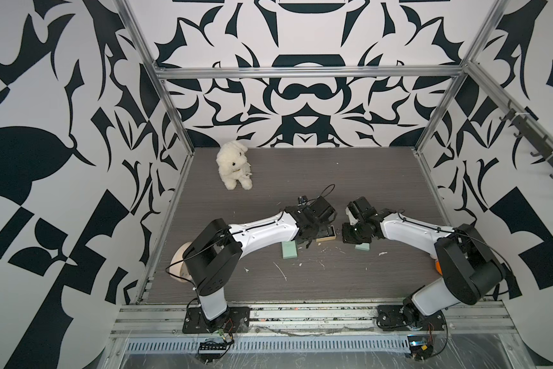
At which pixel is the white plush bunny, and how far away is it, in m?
(233, 165), 0.944 m
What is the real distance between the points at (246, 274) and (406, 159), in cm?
93.8
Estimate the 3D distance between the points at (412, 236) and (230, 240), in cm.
41.2
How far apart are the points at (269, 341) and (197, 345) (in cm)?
21.4
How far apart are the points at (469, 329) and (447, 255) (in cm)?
49.6
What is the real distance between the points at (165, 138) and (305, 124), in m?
0.629
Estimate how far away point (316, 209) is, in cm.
68.2
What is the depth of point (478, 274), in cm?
45.9
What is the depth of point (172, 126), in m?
1.117
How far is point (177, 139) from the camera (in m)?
1.165
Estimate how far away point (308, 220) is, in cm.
63.5
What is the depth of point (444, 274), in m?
0.484
